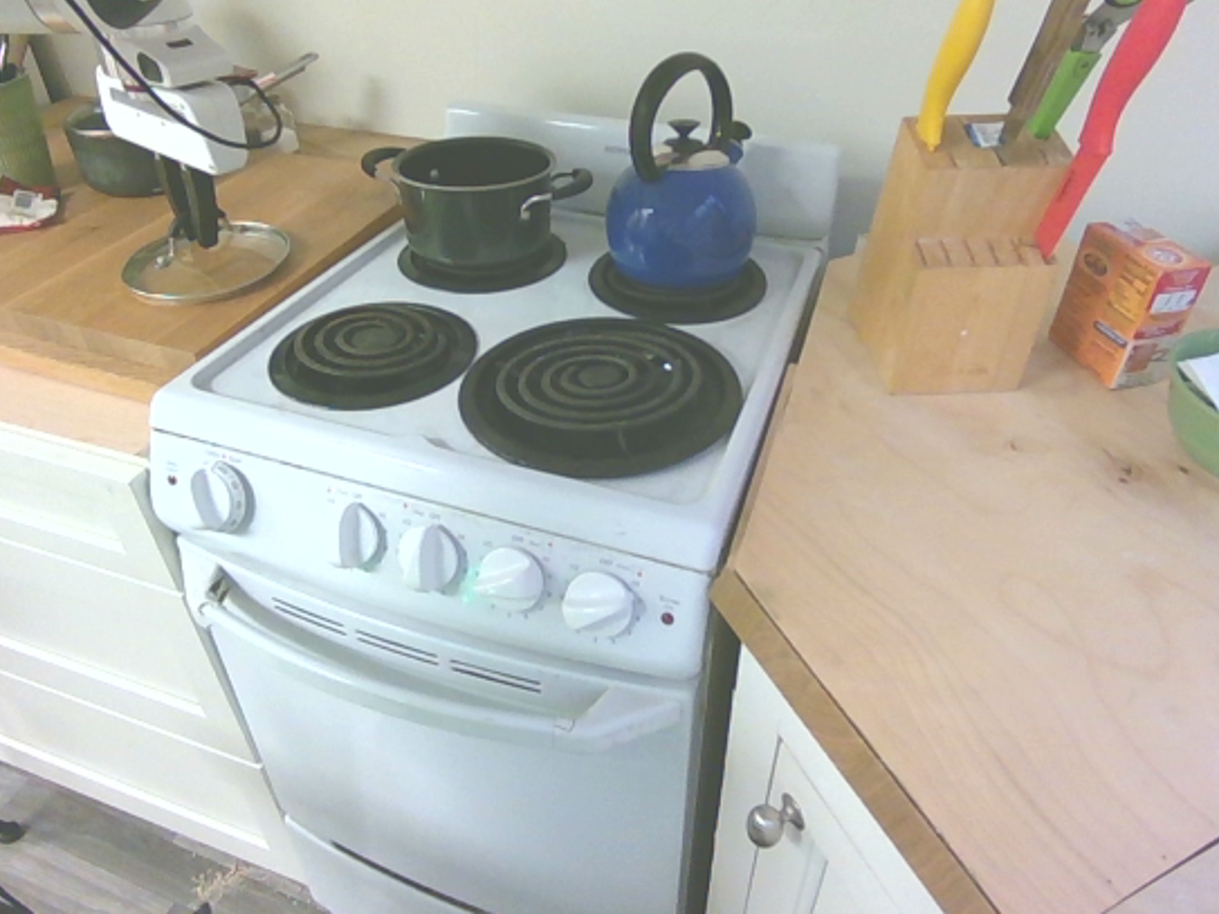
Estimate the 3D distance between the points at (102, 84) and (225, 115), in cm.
18.2
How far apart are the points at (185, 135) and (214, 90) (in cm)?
5.4
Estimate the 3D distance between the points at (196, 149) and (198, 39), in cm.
9.6
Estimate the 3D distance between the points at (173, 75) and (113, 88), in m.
0.16
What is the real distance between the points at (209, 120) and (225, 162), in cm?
3.9
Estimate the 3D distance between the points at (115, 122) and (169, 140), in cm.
10.6
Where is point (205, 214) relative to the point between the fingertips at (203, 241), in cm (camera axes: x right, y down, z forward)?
1.9, -2.1, -3.6
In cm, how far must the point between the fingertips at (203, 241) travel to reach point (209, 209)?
4.9
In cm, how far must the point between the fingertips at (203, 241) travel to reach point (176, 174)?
7.1
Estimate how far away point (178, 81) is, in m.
0.75
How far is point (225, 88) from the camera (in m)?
0.78
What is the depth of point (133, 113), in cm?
84.0
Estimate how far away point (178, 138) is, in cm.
80.2
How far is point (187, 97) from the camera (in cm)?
75.4
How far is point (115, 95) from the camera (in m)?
0.85
